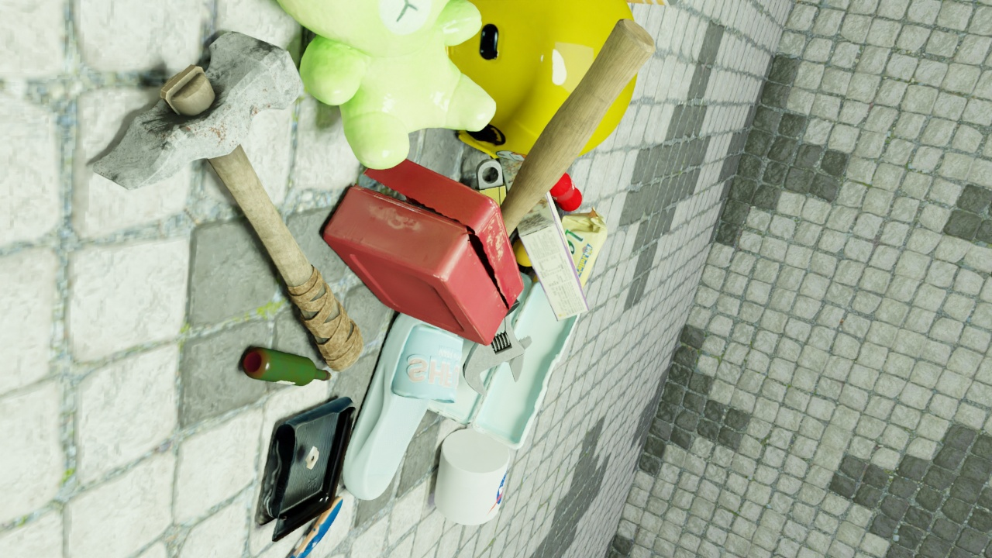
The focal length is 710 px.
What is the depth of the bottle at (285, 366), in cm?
58.0
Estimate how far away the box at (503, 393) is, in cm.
85.2
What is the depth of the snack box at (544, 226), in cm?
79.8
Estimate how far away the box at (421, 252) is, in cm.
61.6
